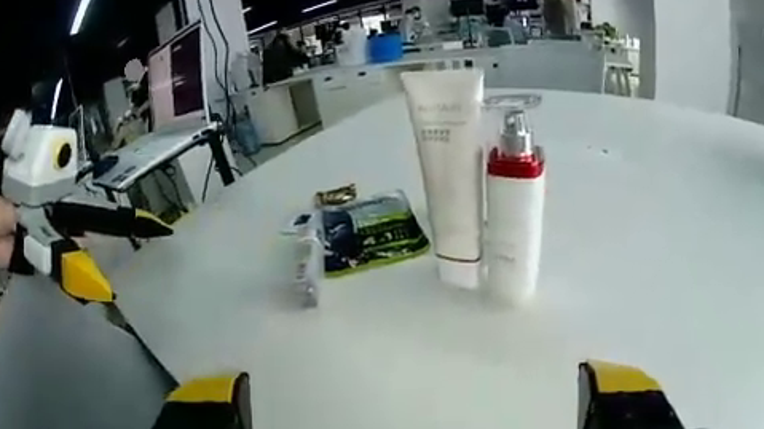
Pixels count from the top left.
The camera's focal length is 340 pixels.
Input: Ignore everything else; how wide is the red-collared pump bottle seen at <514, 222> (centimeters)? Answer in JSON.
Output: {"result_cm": 4.0}
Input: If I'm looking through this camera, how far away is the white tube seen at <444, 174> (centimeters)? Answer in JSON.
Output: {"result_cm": 24.7}
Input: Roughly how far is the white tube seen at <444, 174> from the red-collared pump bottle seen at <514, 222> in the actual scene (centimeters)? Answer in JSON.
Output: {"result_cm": 6.3}
